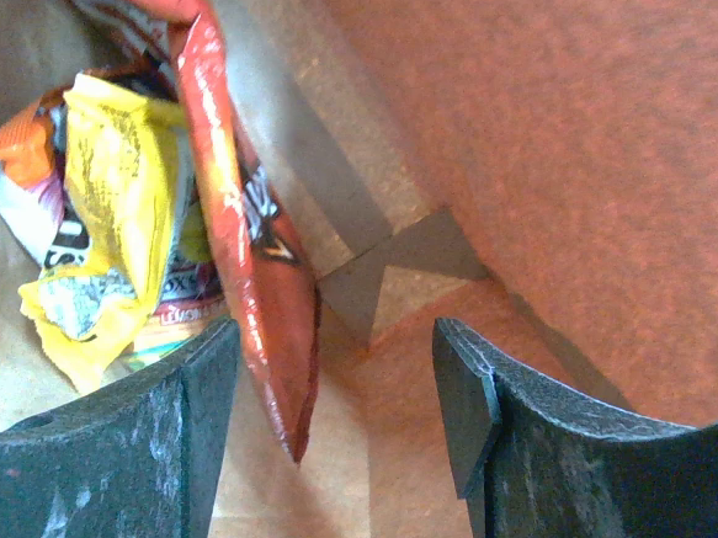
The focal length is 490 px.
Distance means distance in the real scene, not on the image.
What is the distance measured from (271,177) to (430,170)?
0.098 meters

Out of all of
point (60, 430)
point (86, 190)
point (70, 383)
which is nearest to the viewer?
point (60, 430)

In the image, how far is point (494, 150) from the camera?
0.653 feet

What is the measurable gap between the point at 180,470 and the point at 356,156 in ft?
0.738

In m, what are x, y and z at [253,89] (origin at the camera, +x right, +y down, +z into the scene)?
(-0.060, -0.103, 0.275)

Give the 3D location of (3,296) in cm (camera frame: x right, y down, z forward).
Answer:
(-15.3, 1.2, 20.6)

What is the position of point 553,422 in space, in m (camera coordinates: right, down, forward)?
(0.027, 0.021, 0.067)

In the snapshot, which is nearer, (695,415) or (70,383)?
(695,415)

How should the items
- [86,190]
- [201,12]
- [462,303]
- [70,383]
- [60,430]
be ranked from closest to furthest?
[60,430], [201,12], [86,190], [70,383], [462,303]

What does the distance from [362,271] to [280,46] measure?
0.460 ft

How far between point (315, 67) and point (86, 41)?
4.54 inches

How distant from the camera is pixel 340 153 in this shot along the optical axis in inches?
11.41

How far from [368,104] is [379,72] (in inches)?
1.11

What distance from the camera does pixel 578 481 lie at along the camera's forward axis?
5.7 centimetres

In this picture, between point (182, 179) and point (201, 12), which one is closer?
point (201, 12)

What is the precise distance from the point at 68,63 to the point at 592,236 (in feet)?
0.810

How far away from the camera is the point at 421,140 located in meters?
0.244

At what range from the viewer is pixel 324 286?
1.024 ft

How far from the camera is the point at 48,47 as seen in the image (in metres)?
0.224

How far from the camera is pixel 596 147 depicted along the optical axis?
0.153 metres

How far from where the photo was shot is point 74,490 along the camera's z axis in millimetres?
60

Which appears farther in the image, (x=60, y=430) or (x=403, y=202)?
(x=403, y=202)

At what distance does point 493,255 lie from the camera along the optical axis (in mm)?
251
